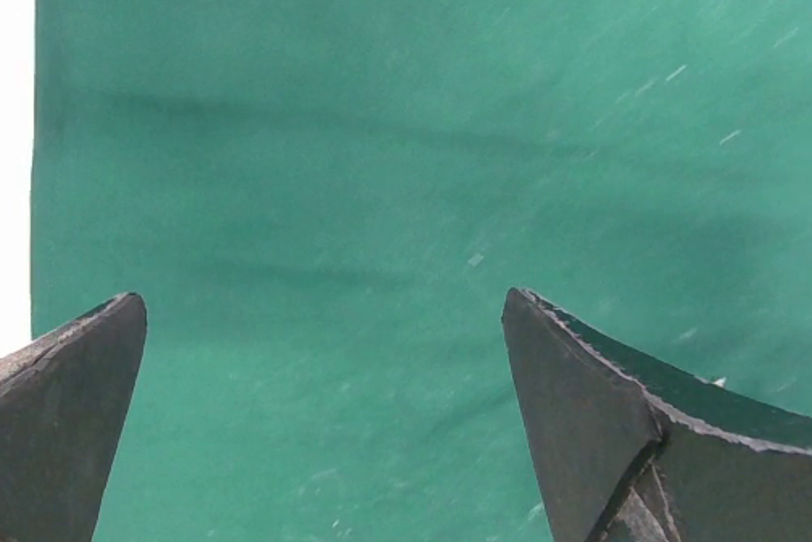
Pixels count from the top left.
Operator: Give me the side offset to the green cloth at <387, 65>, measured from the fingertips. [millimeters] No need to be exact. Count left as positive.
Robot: -18
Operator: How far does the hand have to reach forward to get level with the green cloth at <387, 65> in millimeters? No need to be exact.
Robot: 97
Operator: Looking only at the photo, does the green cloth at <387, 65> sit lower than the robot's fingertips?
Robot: no
